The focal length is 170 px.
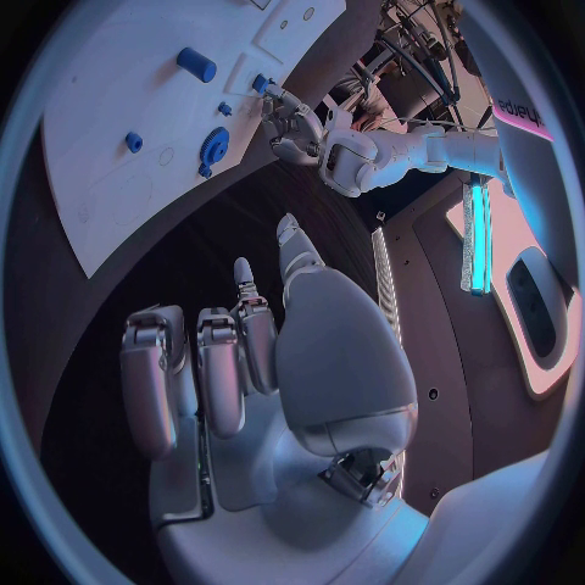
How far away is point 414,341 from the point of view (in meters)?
1.363

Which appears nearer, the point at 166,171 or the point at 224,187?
the point at 166,171

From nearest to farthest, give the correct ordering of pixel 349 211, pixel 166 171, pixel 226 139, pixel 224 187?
pixel 166 171
pixel 226 139
pixel 224 187
pixel 349 211

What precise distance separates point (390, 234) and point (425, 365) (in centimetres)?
176.8

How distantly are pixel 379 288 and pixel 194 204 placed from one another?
226.7 centimetres

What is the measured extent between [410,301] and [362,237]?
1.040 meters

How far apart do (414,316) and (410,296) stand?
0.228m

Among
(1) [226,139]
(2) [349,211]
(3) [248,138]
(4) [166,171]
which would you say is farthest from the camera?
(2) [349,211]

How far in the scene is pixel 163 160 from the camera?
15.3 centimetres

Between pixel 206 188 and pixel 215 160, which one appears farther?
pixel 206 188

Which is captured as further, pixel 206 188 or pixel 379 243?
pixel 379 243

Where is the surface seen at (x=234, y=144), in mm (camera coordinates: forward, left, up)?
(289, 116, 252)

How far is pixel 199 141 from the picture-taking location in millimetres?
191

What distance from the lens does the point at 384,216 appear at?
245.2cm

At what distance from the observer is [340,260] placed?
1.506m

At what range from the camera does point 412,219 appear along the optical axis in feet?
6.756

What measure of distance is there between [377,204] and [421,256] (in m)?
1.050

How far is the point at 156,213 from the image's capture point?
0.765 feet

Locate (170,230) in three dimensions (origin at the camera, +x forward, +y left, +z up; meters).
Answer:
(0.315, 0.276, 0.112)

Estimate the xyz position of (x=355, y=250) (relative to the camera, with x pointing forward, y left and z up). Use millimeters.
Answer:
(1855, -796, 390)

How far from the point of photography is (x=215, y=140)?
20.9cm

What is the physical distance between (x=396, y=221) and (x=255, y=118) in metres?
2.861

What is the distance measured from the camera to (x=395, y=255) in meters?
2.076
